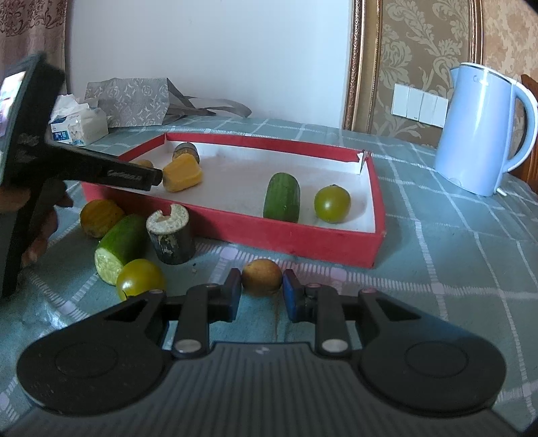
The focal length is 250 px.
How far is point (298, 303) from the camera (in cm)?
9.4
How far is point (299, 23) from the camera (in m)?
0.595
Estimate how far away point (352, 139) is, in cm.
51.0
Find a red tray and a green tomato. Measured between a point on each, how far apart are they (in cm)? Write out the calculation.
Red tray: at (350, 248), depth ≈ 17.6 cm
Green tomato: at (331, 201), depth ≈ 21.6 cm
Difference across the image ≈ 3.7 cm
Depth difference = 21.6 − 17.6 = 4.0 cm
Total distance = √(difference across the image² + depth difference²) = √(3.7² + 4.0²) = 5.4 cm
